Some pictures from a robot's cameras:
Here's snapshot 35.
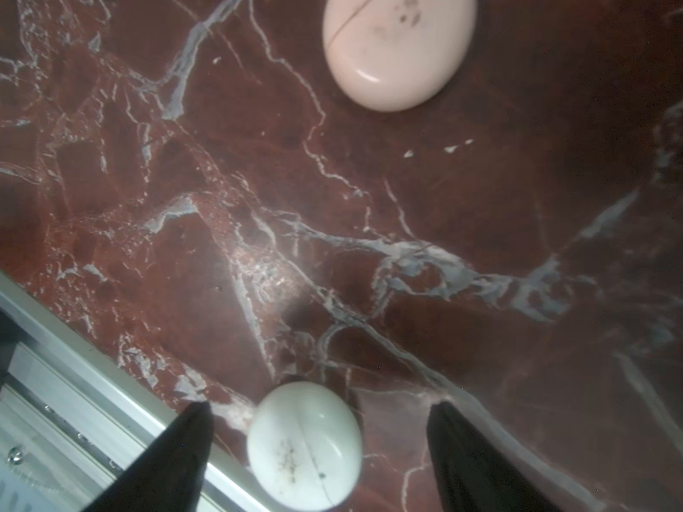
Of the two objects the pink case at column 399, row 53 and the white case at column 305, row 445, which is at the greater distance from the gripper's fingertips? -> The pink case
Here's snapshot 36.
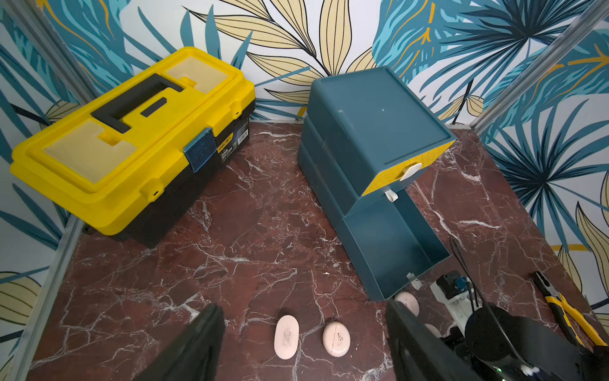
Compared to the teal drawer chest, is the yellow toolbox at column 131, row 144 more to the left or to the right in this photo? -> Left
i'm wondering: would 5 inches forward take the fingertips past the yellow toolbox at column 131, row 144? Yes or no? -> No
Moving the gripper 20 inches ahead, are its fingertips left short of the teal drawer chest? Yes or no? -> No
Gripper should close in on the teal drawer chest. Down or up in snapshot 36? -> Up
